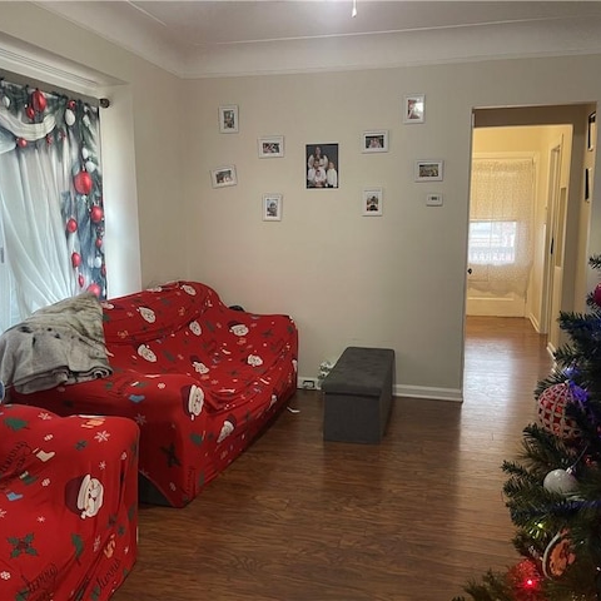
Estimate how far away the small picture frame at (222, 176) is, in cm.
428.1
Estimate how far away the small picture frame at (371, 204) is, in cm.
403.5
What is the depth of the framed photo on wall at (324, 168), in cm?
408.2
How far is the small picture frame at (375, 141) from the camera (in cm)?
396.3
